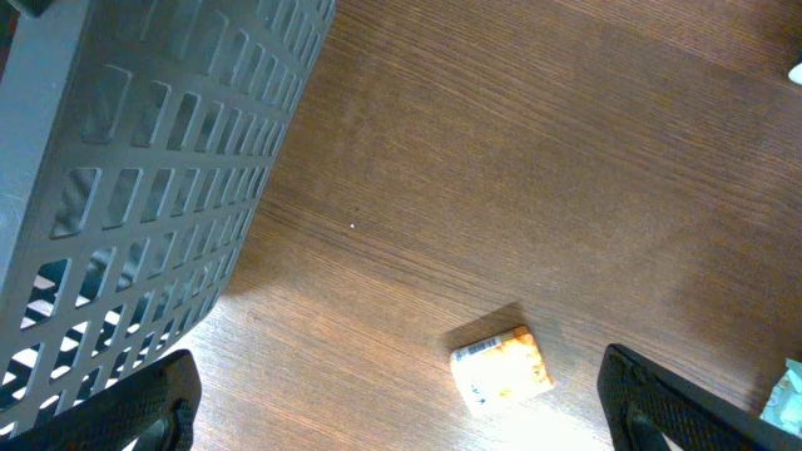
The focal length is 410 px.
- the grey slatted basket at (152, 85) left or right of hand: left
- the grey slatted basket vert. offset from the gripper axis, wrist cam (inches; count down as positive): -2
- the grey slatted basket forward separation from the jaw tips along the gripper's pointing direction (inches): 4
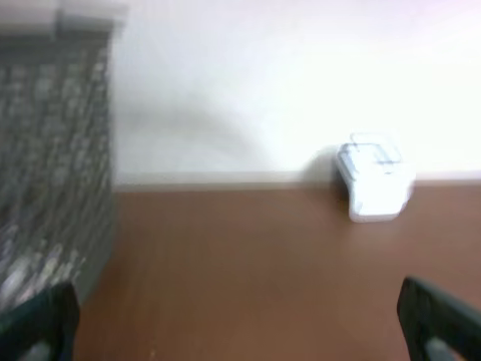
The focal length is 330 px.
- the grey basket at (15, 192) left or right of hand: left
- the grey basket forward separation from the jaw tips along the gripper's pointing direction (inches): 4
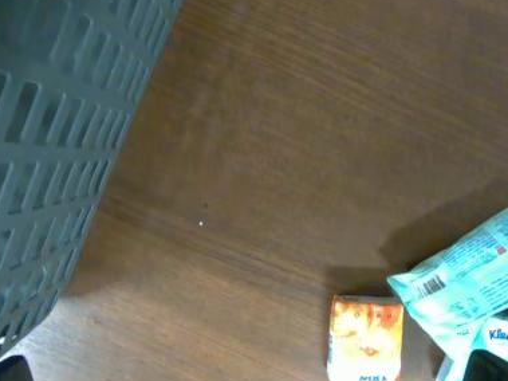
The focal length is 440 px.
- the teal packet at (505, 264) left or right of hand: right
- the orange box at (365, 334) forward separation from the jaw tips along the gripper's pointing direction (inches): 8
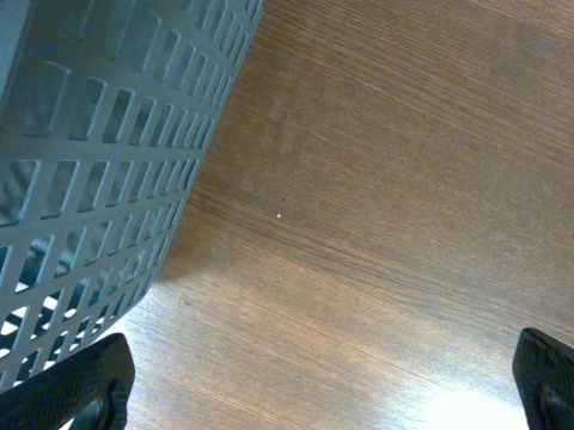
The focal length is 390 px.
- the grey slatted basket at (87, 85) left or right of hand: left
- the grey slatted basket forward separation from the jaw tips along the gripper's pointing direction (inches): 3
